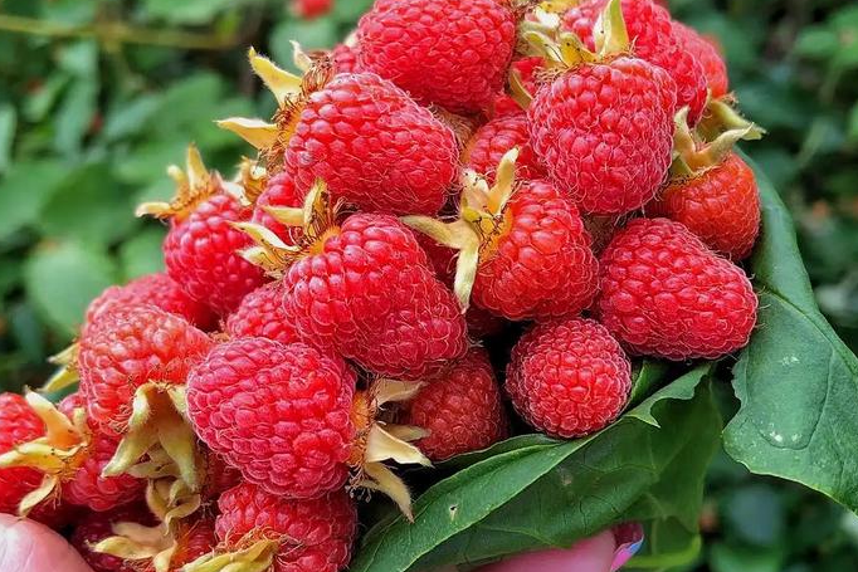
Need depth of the large green leaf near <391, 552> from the camera. Answer in a sentence. The large green leaf near <391, 552> has a depth from the camera of 168 millimeters.
The ripe raspberry near <355, 138> — depth? Answer in a sentence. The camera depth at the ripe raspberry near <355, 138> is 165 millimeters.
What is the longest measurement of the ripe raspberry near <355, 138>? Answer in a sentence. Based on the photo, the length of the ripe raspberry near <355, 138> is estimated at 27 millimeters.
Give me the width of the ripe raspberry near <355, 138>, please. Answer in a sentence. The estimated width of the ripe raspberry near <355, 138> is 15 millimeters.
